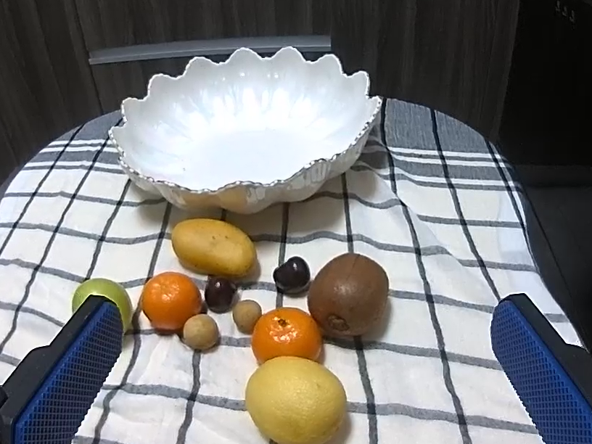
In the image, the white scalloped bowl at x=184, y=147 is, relative to the brown kiwi at x=347, y=294, on the left.
In this photo, the way the brown kiwi at x=347, y=294 must go, left or right, to reach the dark cherry at x=220, y=294 is left.
The lemon at x=294, y=403 sits, compared with the small tan longan at x=200, y=332, to the right in the photo.
